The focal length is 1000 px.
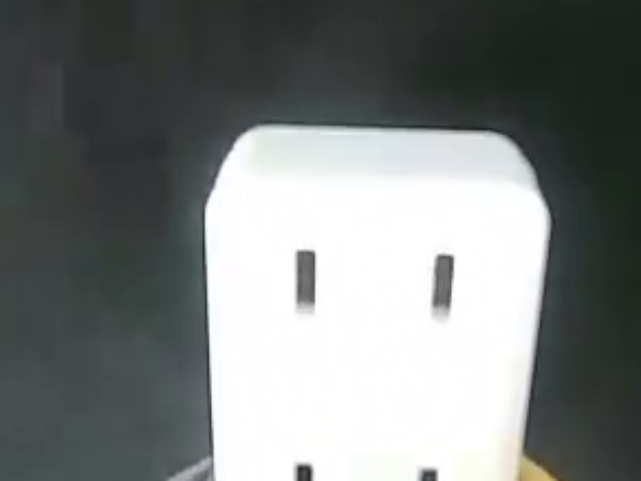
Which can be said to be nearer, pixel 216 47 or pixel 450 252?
pixel 450 252

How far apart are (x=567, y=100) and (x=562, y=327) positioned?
29mm

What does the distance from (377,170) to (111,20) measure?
48mm

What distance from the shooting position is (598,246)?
0.127 meters

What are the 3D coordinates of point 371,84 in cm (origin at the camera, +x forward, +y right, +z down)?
(12.5, 0.6, -1.9)

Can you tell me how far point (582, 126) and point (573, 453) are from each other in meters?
0.044

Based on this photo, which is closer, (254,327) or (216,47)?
(254,327)

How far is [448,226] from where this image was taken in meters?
0.093

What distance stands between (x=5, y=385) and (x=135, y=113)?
0.044 m

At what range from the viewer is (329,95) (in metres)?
0.126

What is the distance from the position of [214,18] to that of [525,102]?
0.039 metres

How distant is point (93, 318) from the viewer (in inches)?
5.41

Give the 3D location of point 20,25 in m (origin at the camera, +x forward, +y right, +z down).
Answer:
(0.128, -0.037, -0.026)

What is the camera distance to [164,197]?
0.131 meters

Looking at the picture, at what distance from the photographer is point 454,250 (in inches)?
3.71

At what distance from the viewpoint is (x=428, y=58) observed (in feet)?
0.404

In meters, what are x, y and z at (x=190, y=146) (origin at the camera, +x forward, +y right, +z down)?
(0.129, -0.017, -0.012)

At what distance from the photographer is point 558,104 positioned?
0.403ft

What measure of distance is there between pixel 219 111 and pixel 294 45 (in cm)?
1.3

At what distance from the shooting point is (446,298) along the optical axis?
0.096 m

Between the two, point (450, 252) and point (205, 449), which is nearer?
point (450, 252)
